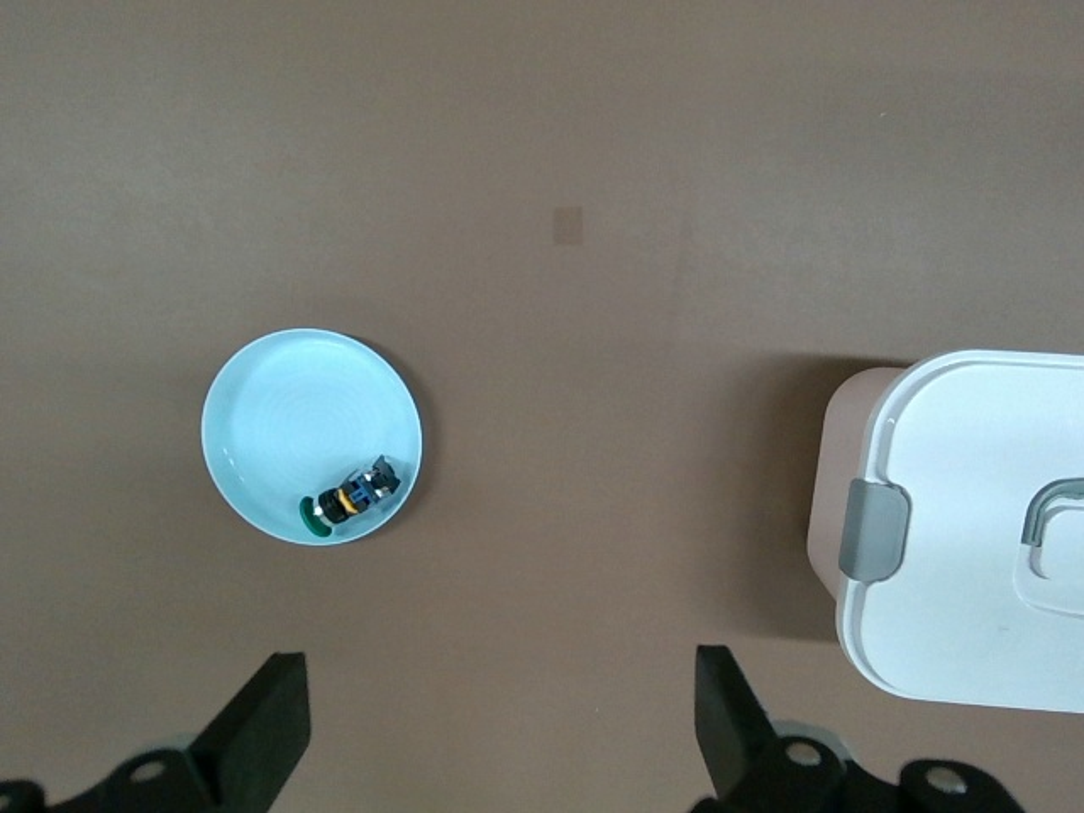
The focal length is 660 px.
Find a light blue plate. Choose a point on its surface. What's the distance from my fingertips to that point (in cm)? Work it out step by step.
Where the fingertips would meet: at (506, 662), depth ≈ 16.4 cm
Light blue plate: at (307, 405), depth ≈ 55.4 cm
Ahead = object depth - fingertip depth = 55.4 - 16.4 = 39.0 cm
Right of the fingertips ≈ -19.2 cm
Down from the fingertips ≈ -6.9 cm
Total distance = √(ahead² + right² + down²) = √(39.0² + (-19.2)² + (-6.9)²) = 44.0 cm
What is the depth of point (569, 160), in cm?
52.4
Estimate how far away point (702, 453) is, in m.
0.56
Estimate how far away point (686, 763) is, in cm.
60.7
